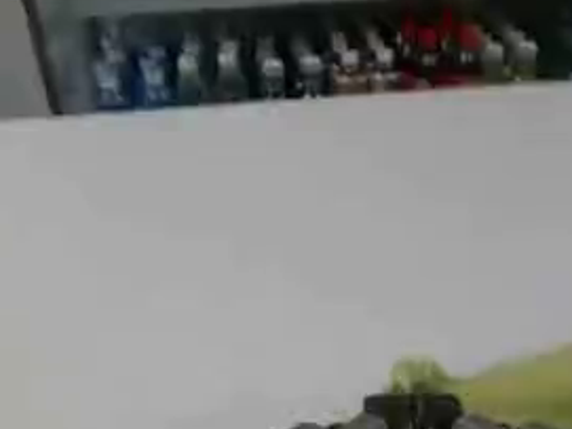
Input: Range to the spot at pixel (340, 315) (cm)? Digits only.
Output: 34.6
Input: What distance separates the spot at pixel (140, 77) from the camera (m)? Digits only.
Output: 1.330
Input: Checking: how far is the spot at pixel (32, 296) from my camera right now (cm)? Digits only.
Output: 37.7
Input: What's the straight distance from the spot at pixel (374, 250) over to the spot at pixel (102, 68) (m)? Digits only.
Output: 1.082
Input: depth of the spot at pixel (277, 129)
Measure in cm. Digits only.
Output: 53.9
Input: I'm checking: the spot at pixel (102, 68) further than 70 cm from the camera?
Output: yes
